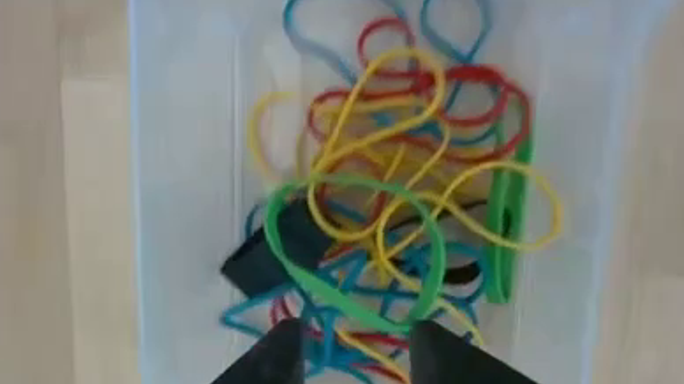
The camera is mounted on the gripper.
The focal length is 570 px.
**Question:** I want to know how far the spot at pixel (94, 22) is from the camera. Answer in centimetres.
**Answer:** 23.7 cm

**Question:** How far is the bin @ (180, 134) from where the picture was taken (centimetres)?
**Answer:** 23.8 cm

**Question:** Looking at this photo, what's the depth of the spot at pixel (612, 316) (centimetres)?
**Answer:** 23.4 cm

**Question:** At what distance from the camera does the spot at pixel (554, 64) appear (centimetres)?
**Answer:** 22.7 cm

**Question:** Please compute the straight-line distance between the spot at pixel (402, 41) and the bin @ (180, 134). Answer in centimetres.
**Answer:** 9.7 cm

